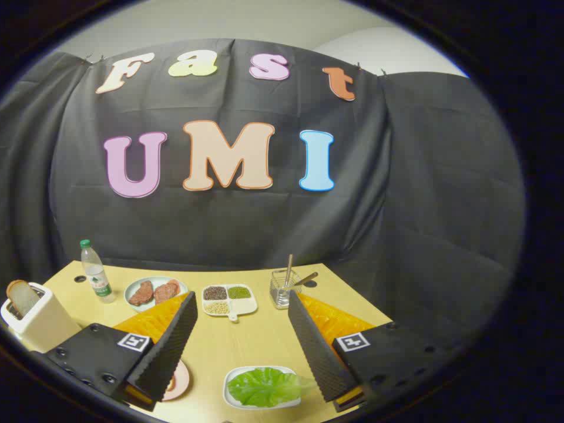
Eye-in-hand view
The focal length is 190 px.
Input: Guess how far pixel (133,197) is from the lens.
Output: Pixel (133,197) appears at a camera distance of 63.4cm.
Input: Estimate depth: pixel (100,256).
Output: Pixel (100,256) appears at a camera distance of 59.9cm.
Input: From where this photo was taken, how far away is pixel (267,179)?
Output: Pixel (267,179) has a depth from the camera of 80.3cm.
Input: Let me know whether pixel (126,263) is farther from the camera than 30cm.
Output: Yes.
